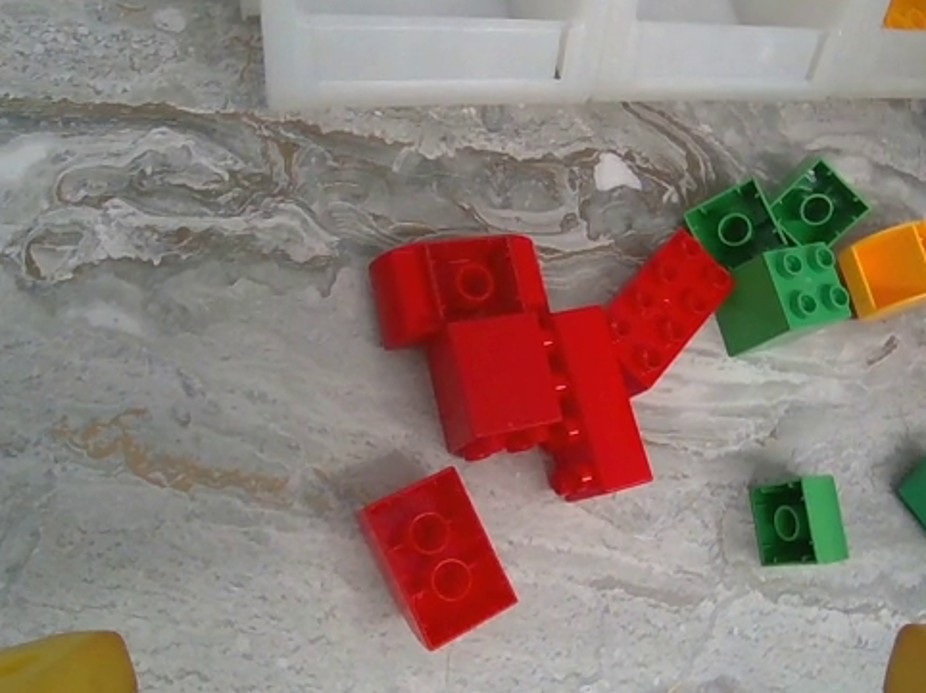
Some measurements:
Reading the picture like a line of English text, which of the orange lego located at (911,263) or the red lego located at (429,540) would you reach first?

the red lego

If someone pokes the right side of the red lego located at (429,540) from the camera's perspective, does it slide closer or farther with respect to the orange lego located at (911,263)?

farther

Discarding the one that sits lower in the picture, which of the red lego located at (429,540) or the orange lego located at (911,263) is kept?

the orange lego

